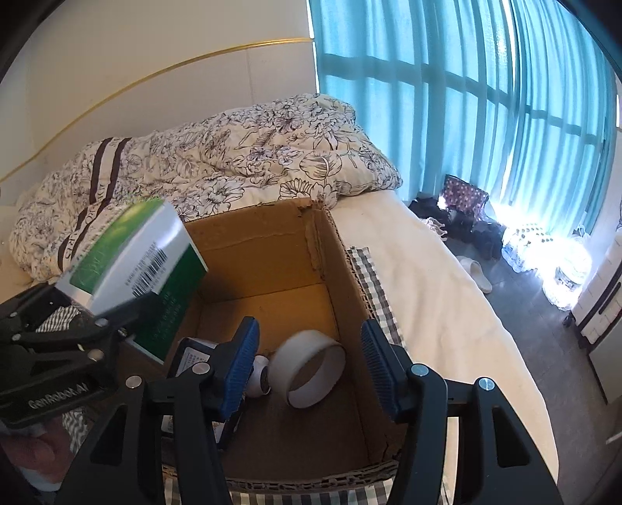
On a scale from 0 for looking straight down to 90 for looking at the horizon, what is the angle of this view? 51 deg.
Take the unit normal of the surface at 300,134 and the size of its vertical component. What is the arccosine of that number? 30 deg.
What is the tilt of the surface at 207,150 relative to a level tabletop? 53 deg.
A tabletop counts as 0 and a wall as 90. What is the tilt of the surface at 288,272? 87 deg.
